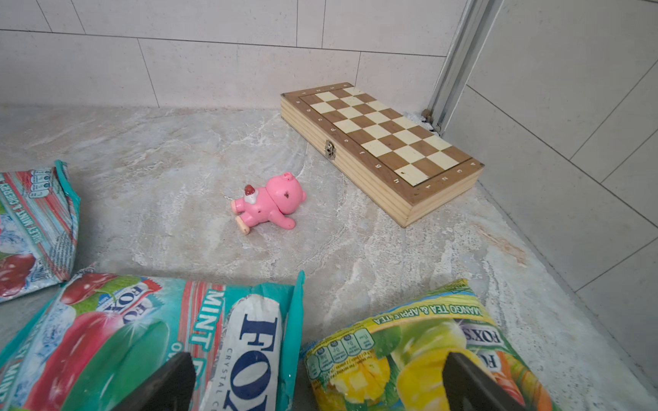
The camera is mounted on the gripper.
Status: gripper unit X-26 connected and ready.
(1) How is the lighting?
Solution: Soft and fairly even
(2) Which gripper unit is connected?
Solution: X-26
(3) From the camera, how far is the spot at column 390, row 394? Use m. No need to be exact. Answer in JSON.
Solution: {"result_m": 0.13}
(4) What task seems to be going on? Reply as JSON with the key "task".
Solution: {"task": "possibly picking up or sorting items on a stone-look surface"}
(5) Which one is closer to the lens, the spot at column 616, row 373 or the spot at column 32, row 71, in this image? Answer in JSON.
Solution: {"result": "spot at column 616, row 373"}
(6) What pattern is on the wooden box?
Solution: Brown and cream checkerboard
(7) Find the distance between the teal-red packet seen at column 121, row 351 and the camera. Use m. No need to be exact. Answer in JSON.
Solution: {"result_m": 0.12}
